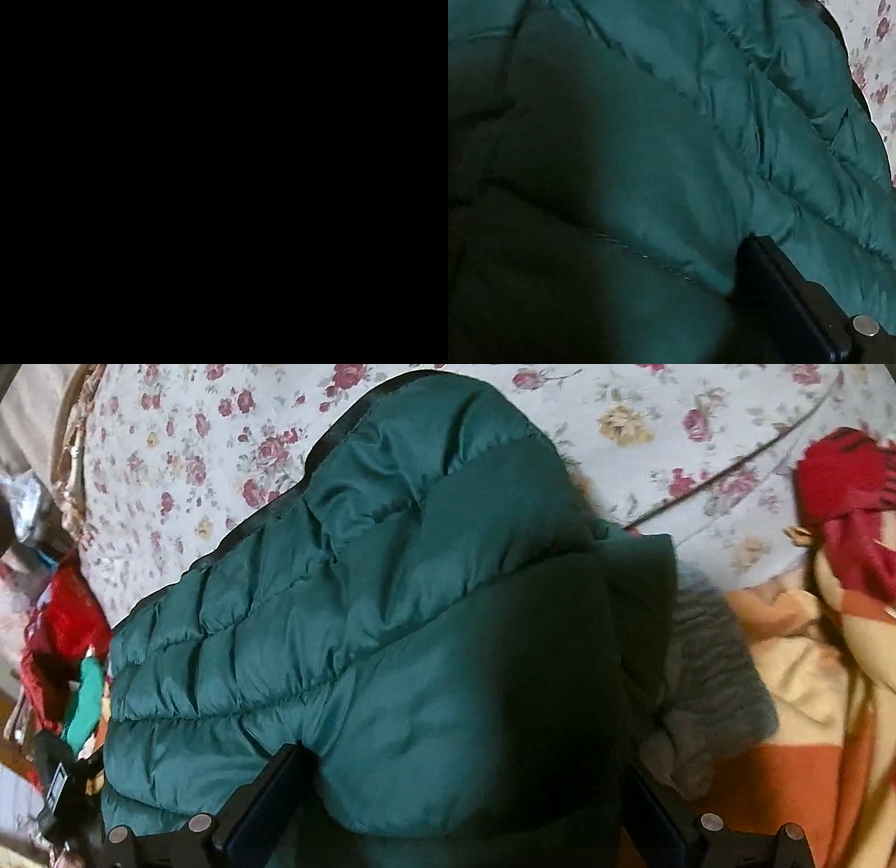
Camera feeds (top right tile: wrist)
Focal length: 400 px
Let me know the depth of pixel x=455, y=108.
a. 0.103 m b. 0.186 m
a

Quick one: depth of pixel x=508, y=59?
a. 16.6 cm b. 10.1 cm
b

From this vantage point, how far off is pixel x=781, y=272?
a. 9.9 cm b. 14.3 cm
a

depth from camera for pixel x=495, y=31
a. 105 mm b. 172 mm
a

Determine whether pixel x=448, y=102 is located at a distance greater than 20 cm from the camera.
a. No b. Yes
a

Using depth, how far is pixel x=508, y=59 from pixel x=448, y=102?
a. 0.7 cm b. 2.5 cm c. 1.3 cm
b

